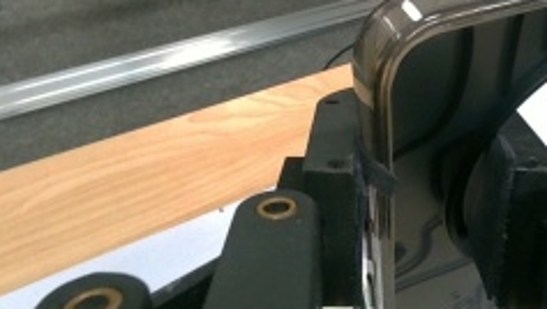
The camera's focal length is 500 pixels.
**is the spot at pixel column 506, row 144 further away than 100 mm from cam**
No

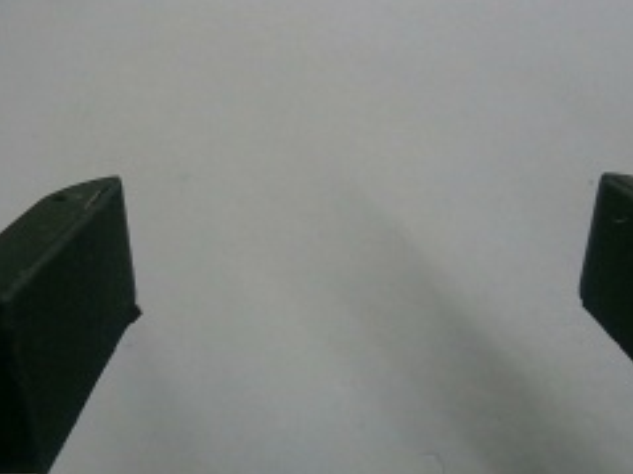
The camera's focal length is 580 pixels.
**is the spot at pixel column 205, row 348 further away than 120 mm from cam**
Yes

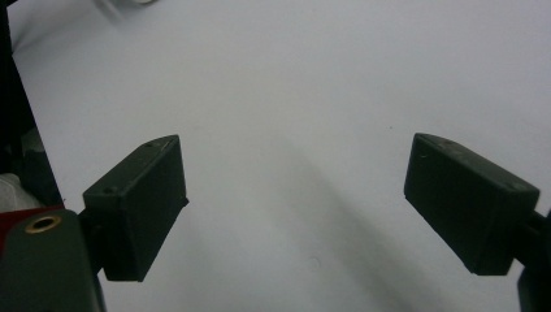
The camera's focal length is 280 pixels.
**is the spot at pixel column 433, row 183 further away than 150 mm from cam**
No

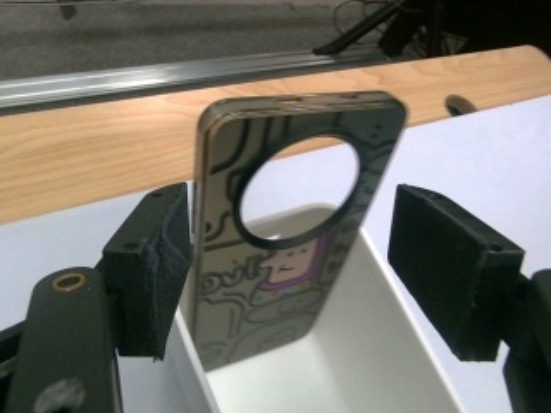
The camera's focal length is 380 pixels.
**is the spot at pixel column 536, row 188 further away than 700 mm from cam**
No

